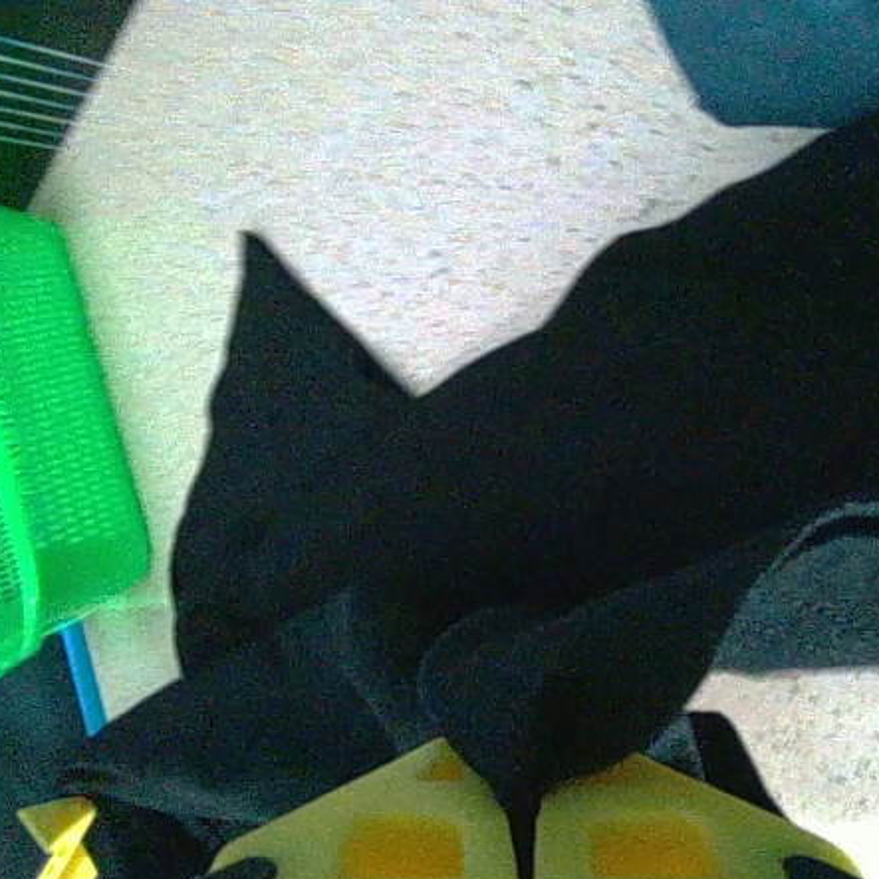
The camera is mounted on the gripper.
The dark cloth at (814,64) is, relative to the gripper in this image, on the right.
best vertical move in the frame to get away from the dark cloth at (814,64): down
